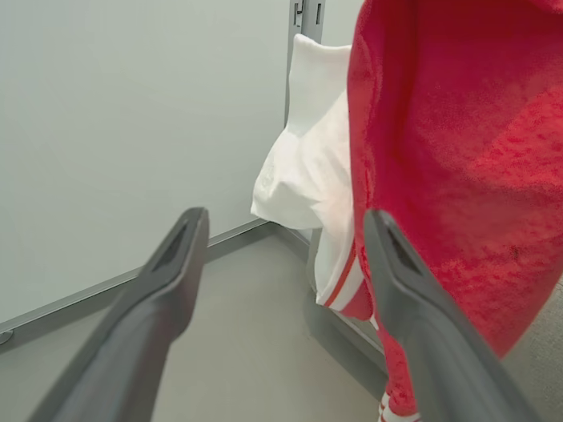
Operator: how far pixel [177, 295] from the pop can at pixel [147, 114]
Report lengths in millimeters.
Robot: There isn't a pop can in this view.
Operator: What's the 3D distance pixel [272, 18] to pixel [26, 215]? Report lengths in millimeters.
Robot: Somewhere around 522 mm.
Operator: Find any garment. Give the pixel, then the depth in millimeters.
Robot: [497, 150], 155 mm
Operator: How far back is pixel [256, 107] relative to pixel [78, 43], as seen by the camera? Report lengths in millimeters.
Robot: 232 mm.
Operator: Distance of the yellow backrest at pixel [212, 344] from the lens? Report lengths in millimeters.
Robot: The camera can't see the yellow backrest from here.
